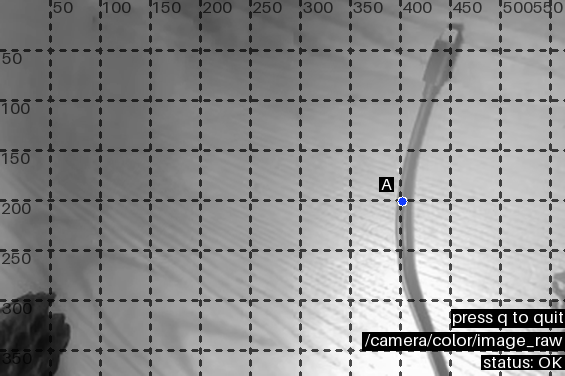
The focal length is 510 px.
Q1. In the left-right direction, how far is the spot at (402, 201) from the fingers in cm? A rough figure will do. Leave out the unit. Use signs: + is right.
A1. +6

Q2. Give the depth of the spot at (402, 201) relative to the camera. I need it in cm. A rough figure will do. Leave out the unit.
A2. 27

